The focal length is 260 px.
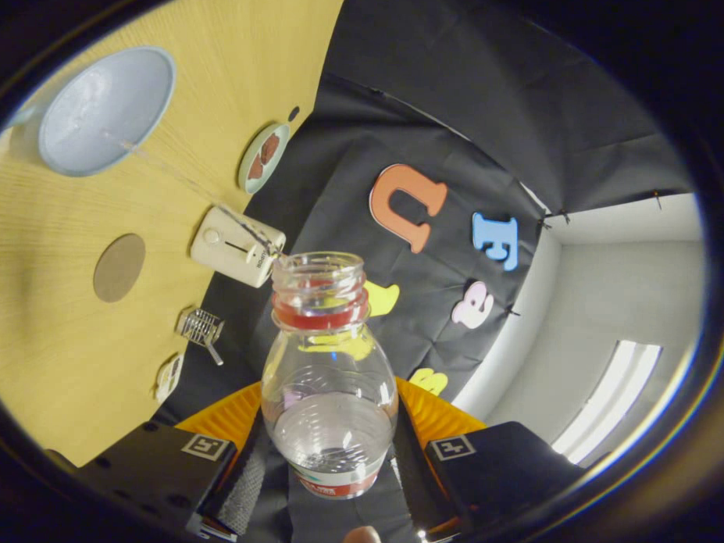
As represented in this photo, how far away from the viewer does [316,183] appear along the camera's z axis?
2.601ft

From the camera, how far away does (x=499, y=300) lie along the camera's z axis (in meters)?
1.298

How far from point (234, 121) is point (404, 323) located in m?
0.972

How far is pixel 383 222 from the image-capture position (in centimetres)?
92.0

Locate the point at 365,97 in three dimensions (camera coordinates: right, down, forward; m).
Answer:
(0.042, -0.817, 0.813)

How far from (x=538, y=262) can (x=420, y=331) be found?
1151 mm

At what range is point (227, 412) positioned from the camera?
3.45 inches

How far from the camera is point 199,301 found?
0.571 meters

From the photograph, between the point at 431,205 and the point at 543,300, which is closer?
the point at 431,205

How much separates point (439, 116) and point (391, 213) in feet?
1.874

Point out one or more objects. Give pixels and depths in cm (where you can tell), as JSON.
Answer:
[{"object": "light blue cup", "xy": [106, 111]}, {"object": "little wire rack", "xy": [201, 327]}, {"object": "round brown coaster", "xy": [120, 268], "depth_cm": 20.3}, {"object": "cream toaster", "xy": [237, 246], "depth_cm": 40.6}, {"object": "small green plate", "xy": [263, 156], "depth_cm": 50.1}, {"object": "wooden table", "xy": [58, 318]}]

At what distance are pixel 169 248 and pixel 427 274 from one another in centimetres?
92.5

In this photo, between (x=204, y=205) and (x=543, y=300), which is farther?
(x=543, y=300)

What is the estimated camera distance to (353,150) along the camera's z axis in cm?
82.2

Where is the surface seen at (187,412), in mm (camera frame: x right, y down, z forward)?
(-687, 663, 701)

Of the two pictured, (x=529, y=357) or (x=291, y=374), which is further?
(x=529, y=357)

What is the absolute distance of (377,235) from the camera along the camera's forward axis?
3.026 feet

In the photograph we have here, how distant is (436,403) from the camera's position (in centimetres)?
10.5
